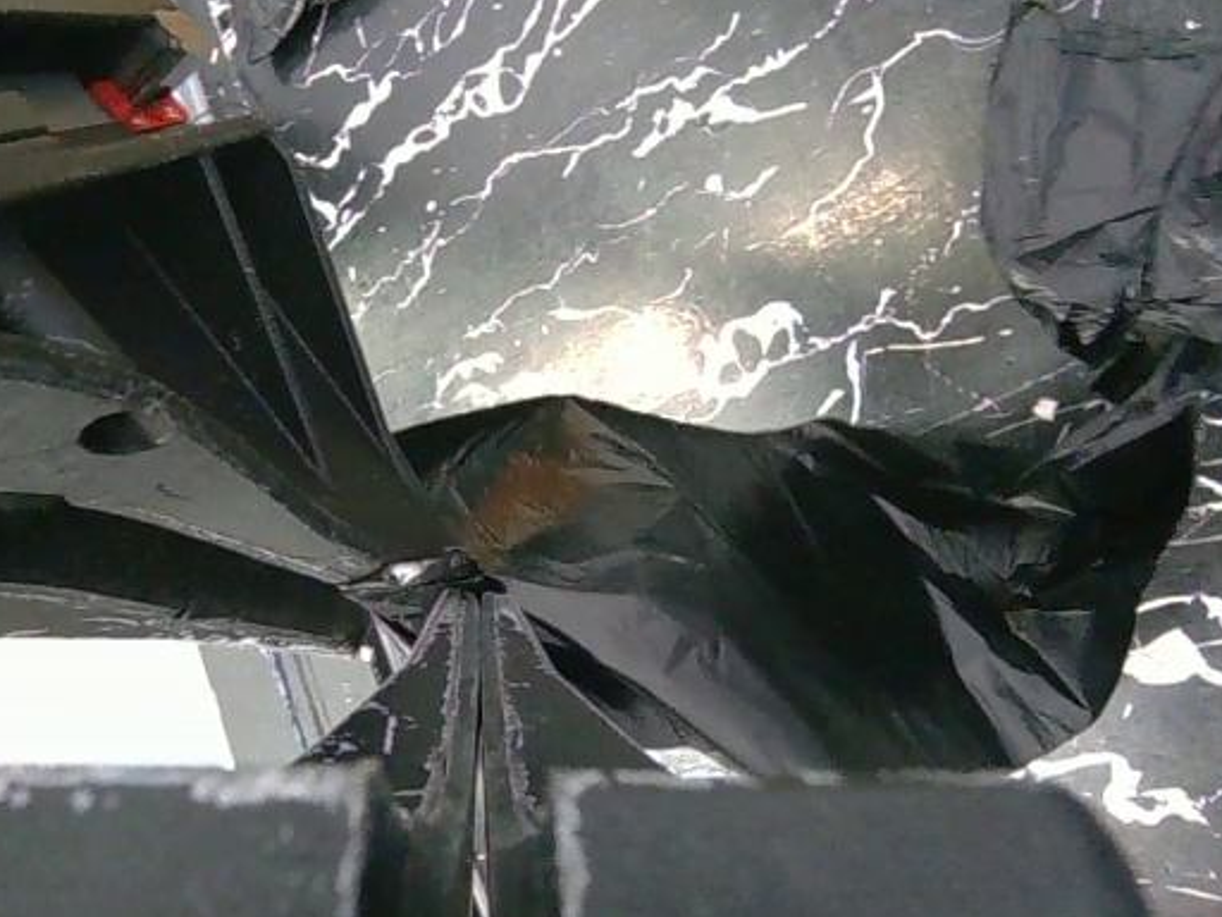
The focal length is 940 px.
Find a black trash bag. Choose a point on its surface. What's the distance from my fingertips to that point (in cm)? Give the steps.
Where the fingertips would meet: pixel (482, 619), depth ≈ 14.9 cm
Black trash bag: pixel (1113, 127), depth ≈ 26.1 cm
Forward = object depth - fingertip depth = 26.1 - 14.9 = 11.2 cm
Right of the fingertips ≈ 17.7 cm
Down from the fingertips ≈ -12.4 cm
Distance = sqrt(forward^2 + right^2 + down^2) = sqrt(11.2^2 + 17.7^2 + (-12.4)^2) = 24.3 cm
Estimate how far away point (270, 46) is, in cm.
46.0
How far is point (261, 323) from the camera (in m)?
0.138
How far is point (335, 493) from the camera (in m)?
0.140
